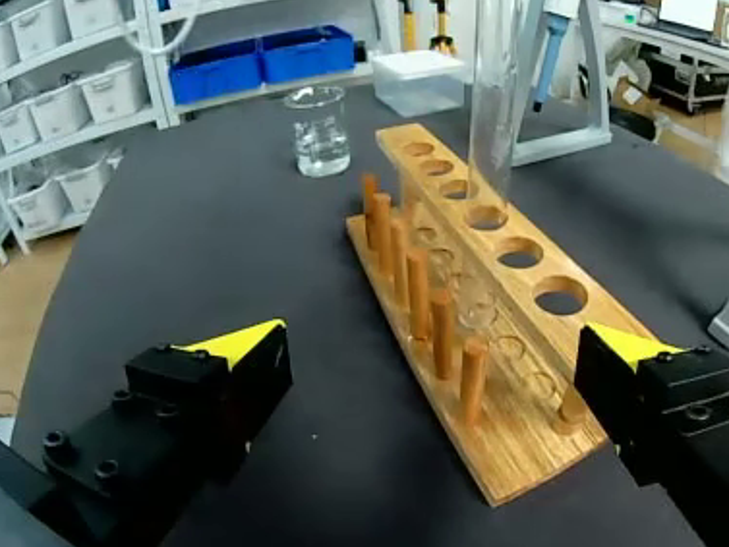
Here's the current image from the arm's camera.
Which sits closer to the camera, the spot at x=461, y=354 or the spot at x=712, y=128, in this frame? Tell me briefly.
The spot at x=461, y=354, by the look of it.
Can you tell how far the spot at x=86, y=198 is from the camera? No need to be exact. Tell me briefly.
The depth is 176 cm.
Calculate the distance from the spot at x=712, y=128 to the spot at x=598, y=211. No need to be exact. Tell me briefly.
Straight line: 298 cm.
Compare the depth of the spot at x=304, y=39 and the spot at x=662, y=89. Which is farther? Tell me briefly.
The spot at x=662, y=89 is more distant.
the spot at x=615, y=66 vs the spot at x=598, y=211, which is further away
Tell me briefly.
Looks like the spot at x=615, y=66.
